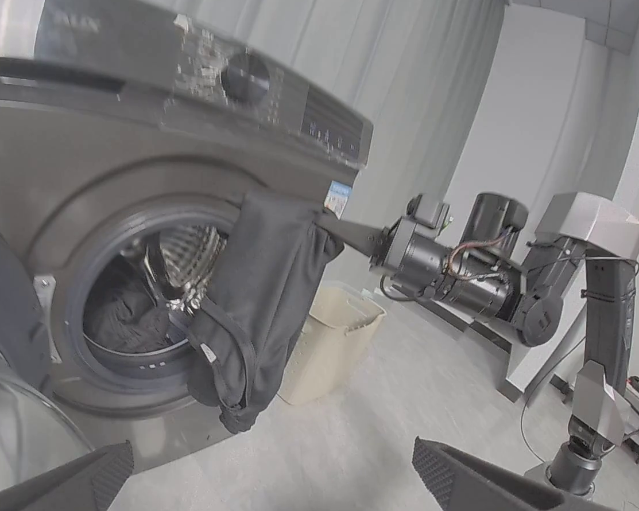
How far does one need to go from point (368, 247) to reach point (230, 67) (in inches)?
9.59

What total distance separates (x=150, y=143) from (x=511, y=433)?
1.88 metres

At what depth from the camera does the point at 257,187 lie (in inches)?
16.44

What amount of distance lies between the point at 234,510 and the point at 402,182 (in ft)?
6.05

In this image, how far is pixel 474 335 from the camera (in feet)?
8.35

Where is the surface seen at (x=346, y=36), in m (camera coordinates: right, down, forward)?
(0.131, -0.855, 1.057)

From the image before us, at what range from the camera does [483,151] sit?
7.542ft

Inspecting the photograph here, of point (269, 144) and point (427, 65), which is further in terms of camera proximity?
point (427, 65)

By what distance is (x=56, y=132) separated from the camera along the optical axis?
8.02 inches

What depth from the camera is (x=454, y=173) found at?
7.993ft

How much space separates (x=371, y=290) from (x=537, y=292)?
2.04 meters

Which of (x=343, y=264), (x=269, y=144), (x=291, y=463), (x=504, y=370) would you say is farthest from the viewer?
(x=504, y=370)

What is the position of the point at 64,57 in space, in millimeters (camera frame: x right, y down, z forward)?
(-206, -181, 175)

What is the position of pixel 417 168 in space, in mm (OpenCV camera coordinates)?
(638, -567, 1930)

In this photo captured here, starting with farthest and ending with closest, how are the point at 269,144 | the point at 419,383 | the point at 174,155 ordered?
the point at 419,383 > the point at 269,144 > the point at 174,155

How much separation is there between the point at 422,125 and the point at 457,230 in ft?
3.37

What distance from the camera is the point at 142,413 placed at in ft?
1.39

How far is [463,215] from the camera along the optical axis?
95.15 inches

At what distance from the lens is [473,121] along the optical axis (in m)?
2.32

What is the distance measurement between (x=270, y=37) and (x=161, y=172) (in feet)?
2.77

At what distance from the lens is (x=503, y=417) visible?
1.40m

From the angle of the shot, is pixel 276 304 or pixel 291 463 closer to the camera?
pixel 276 304

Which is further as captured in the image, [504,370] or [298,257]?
[504,370]
